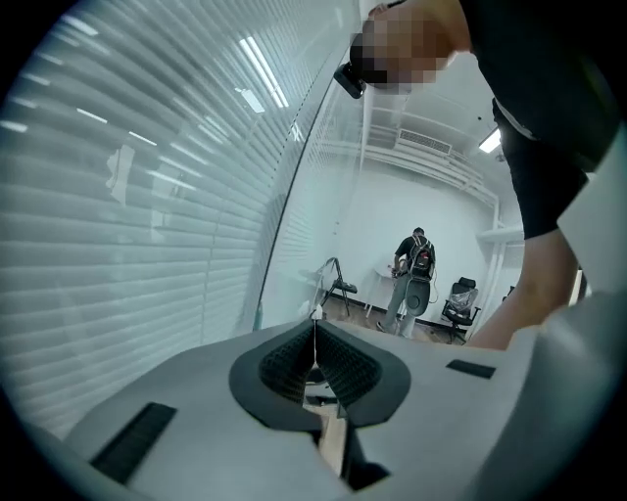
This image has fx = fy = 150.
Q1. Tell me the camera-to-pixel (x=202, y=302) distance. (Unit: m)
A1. 0.22

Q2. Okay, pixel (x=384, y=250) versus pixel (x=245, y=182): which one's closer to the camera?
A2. pixel (x=245, y=182)

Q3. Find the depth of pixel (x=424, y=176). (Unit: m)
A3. 2.28

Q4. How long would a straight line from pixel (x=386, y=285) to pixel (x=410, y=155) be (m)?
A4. 2.40

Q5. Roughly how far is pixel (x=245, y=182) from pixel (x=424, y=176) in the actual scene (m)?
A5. 3.29

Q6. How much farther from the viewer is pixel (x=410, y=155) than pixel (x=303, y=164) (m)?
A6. 1.65

